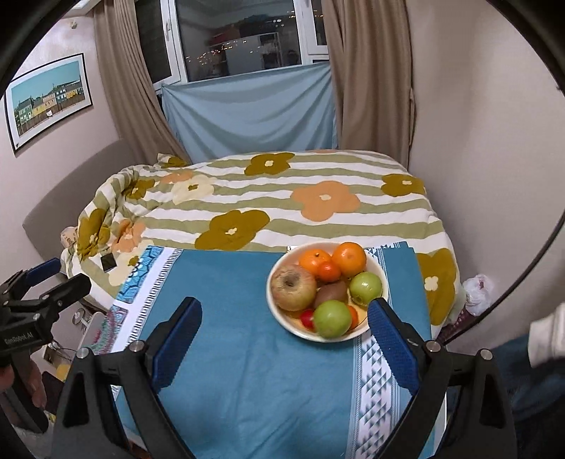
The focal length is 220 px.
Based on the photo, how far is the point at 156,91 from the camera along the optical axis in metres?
1.189

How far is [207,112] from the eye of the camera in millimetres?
1350

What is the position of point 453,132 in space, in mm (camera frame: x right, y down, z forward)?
(794, -507, 676)

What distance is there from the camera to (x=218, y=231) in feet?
2.736

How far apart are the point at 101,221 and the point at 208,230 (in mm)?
652

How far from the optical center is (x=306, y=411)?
0.746 feet

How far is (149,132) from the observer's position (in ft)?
4.524

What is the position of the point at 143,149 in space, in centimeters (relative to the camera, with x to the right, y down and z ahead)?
(-118.3, -78.4, 143.3)

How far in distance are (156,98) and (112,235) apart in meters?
1.121

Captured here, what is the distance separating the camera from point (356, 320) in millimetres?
297

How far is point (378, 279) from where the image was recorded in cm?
31.3

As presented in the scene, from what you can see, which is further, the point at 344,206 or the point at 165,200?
the point at 165,200

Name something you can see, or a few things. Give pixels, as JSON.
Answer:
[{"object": "white sleeve", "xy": [547, 335]}]

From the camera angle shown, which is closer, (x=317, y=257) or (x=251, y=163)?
(x=317, y=257)

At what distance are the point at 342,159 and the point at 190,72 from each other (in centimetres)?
131.1

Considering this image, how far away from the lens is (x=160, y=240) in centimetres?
84.5

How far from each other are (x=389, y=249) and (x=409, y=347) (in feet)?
1.267

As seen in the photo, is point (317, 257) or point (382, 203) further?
point (382, 203)
